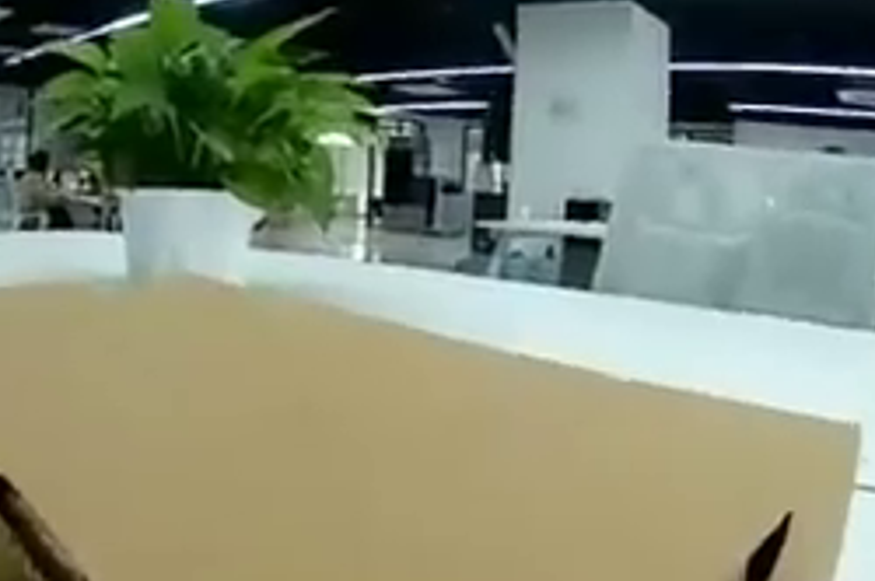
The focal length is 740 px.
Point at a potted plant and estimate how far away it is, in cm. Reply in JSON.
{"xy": [204, 124], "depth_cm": 71.8}
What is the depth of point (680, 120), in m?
5.38
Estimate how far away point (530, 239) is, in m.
4.29
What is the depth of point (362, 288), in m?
0.98
